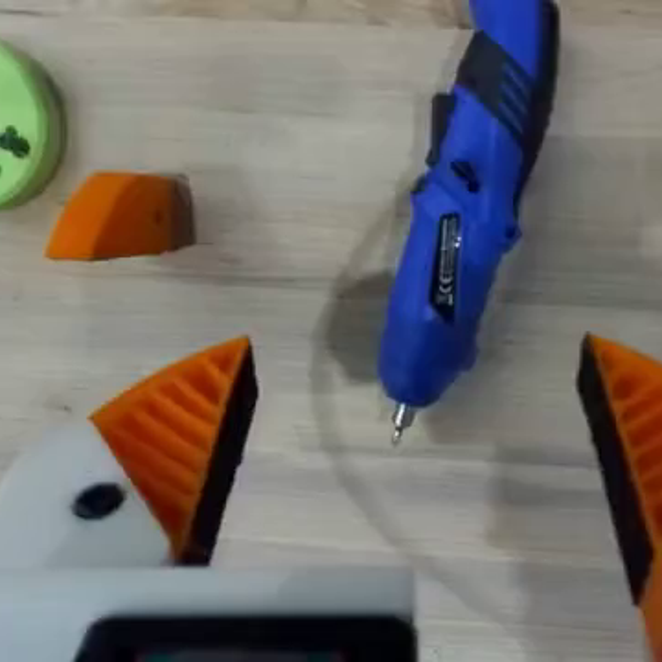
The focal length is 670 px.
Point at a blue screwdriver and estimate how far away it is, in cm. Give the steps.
Position in the image: (491, 116)
Edge pixels: (412, 209), (520, 233)
Apparent size = sqrt((520 - 412)^2 + (233 - 209)^2) = 111 px
Actual size: about 5.3 cm
Distance = focal length * actual size / apparent size = 670 * 5.3 / 111 = 32.0 cm
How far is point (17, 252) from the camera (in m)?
0.367
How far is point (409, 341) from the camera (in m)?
0.318
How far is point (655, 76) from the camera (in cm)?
33.6
